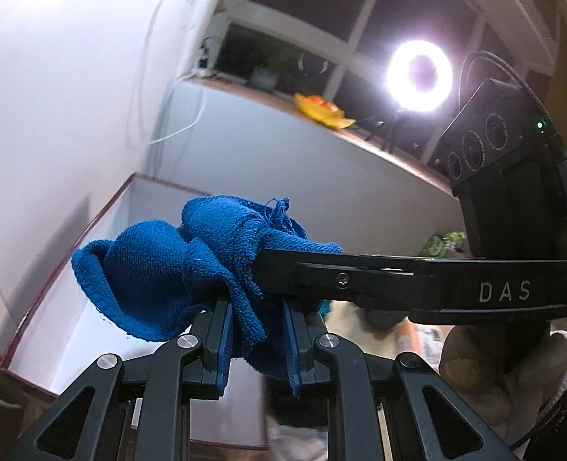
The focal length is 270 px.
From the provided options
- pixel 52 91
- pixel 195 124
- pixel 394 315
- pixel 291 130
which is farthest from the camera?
pixel 291 130

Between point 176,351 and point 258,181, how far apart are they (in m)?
0.74

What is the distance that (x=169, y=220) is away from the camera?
37.1cm

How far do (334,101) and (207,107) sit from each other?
101.0cm

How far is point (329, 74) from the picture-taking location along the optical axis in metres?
1.30

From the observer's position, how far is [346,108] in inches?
56.69

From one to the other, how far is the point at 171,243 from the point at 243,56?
55.44 inches

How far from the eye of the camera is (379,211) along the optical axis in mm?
938

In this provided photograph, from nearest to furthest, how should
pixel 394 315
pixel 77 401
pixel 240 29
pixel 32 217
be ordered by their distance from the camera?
1. pixel 77 401
2. pixel 32 217
3. pixel 394 315
4. pixel 240 29

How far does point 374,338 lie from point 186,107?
26.77 inches

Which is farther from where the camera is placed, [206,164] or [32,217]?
[206,164]

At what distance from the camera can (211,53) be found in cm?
110.2

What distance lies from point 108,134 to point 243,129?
0.44 meters

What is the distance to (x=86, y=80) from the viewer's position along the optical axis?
17.8cm

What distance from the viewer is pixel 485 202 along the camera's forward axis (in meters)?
0.12

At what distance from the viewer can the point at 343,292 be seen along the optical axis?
0.09 meters

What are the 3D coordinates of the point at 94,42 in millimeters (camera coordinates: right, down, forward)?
(-173, -177, 155)

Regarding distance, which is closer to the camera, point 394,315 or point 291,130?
point 394,315

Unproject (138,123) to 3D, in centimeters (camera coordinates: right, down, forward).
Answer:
(-27.1, -20.4, 42.3)

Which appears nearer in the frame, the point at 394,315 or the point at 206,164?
the point at 394,315

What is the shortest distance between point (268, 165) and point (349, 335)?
0.54 metres

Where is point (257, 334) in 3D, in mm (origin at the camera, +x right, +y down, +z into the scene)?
(-10, 42, 102)

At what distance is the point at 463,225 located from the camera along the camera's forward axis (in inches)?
43.19
